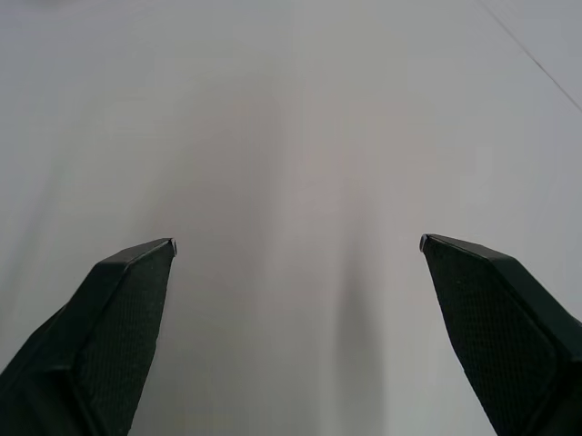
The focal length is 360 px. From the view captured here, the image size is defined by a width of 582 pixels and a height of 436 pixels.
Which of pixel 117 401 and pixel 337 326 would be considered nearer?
pixel 117 401

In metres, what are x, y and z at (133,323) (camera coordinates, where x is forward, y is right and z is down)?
(0.072, -0.031, 0.021)

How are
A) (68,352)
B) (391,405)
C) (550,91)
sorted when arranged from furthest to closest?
1. (550,91)
2. (391,405)
3. (68,352)

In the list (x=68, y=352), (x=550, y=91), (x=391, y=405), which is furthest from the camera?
(x=550, y=91)

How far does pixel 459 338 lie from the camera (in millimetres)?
81

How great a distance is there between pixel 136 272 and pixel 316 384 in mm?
84

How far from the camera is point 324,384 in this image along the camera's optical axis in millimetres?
129

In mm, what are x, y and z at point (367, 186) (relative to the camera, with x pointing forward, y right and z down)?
(173, 39, -15)

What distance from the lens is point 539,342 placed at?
58mm

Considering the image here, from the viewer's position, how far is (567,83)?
23.4cm

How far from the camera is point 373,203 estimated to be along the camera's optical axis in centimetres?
16.9

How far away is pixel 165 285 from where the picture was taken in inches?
3.75

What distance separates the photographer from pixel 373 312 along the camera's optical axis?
145 millimetres

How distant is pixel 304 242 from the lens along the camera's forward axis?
15.6 centimetres

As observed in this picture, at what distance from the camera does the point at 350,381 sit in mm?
132

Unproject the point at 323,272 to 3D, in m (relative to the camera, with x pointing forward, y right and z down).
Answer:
(0.151, 0.016, 0.023)

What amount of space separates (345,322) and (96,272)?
0.099 m

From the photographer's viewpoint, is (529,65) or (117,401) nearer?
(117,401)

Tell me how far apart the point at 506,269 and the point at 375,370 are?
0.270 feet

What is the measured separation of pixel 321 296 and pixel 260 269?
2.7 cm

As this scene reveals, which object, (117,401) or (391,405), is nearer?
(117,401)

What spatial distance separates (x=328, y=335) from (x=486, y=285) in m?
0.078
